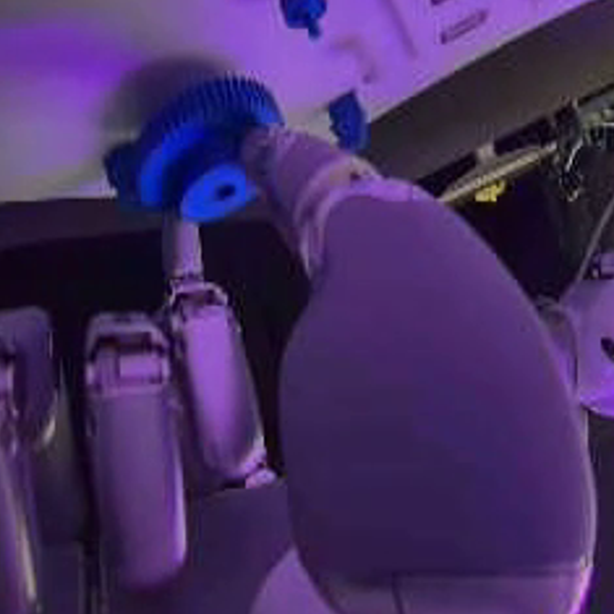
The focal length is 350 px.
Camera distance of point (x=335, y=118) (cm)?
It's about 18.9 cm away.

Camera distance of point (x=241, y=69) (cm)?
It's about 12.7 cm away.

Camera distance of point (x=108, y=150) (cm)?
It's about 13.3 cm away.

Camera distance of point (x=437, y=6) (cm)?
It's about 11.8 cm away.

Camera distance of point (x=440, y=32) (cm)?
It's about 13.9 cm away.

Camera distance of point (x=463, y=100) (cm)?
It's about 27.1 cm away.

